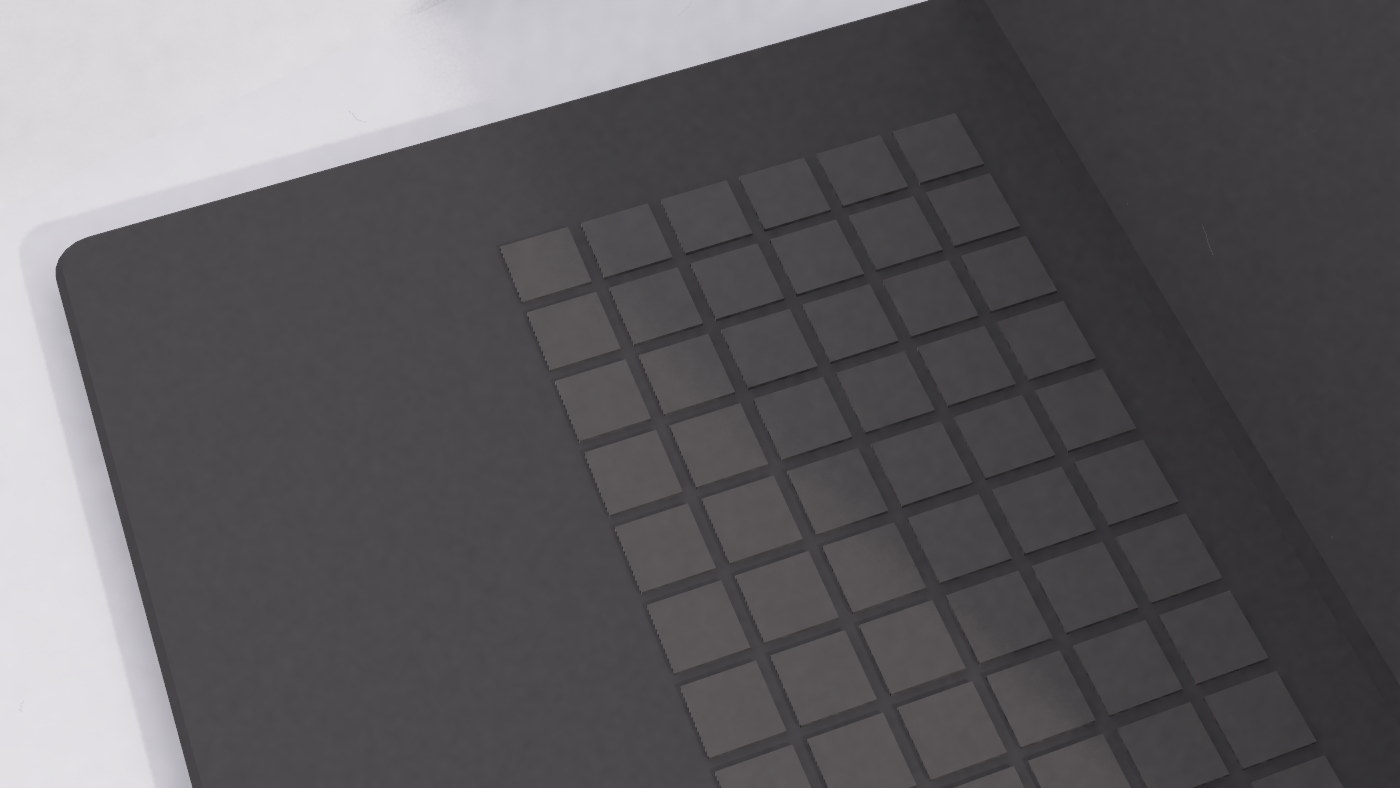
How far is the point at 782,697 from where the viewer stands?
0.42m

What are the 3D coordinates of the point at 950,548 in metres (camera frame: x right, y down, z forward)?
(0.051, 0.031, 0.436)

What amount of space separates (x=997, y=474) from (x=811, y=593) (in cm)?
4.8

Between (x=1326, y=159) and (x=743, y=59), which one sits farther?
(x=743, y=59)

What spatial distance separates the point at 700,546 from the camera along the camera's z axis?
1.429 feet

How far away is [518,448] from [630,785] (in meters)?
0.08

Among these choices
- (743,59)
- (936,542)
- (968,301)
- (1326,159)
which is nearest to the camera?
(1326,159)

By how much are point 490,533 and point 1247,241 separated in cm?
16.3

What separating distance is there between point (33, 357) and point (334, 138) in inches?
3.44

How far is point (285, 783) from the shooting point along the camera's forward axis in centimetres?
40.8

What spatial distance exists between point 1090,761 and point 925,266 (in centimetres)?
12.1

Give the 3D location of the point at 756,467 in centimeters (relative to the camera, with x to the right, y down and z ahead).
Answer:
(1.2, 1.5, 44.6)

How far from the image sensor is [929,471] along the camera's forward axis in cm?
44.6

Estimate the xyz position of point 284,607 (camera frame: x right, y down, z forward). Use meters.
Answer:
(-0.083, 0.043, 0.428)

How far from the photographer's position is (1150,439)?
45.2 centimetres

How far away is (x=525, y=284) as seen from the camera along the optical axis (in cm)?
47.1

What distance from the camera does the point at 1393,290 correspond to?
38.4 centimetres

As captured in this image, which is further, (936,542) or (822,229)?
(822,229)

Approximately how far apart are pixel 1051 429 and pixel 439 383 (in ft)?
0.43

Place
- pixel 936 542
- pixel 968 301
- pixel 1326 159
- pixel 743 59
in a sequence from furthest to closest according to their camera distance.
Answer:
pixel 743 59 → pixel 968 301 → pixel 936 542 → pixel 1326 159

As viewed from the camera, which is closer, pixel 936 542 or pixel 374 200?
pixel 936 542

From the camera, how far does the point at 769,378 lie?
18.02 inches

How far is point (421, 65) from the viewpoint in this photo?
0.52m
